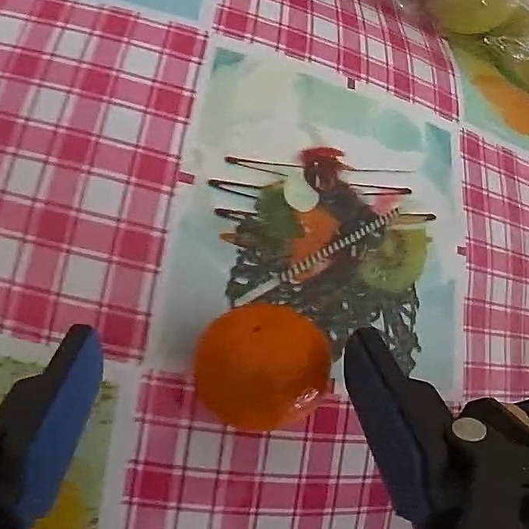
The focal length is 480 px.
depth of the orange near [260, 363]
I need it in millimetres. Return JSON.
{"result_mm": 114}
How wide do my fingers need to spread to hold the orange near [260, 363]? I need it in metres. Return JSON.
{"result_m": 0.04}
